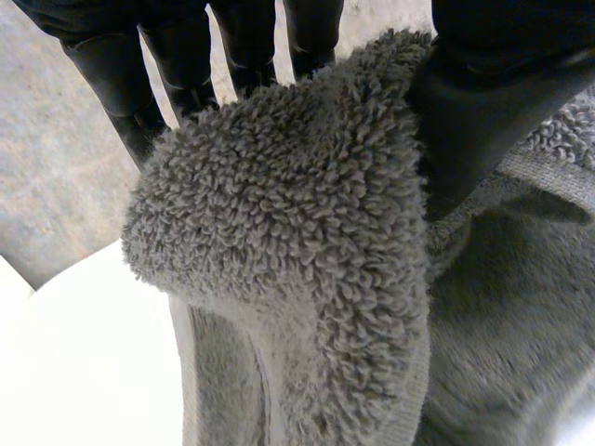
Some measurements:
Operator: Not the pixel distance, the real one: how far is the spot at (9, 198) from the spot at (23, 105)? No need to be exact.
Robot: Best guess: 13 cm.
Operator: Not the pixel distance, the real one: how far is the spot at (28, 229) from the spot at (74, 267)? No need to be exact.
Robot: Best guess: 9 cm.
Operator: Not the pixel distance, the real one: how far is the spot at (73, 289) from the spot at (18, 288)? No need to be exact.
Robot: Best guess: 13 cm.
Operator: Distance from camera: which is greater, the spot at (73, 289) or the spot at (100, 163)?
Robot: The spot at (100, 163), by depth.
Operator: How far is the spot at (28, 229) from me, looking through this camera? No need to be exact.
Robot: The spot at (28, 229) sits about 54 cm away.
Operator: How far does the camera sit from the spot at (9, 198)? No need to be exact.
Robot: I'd say 52 cm.
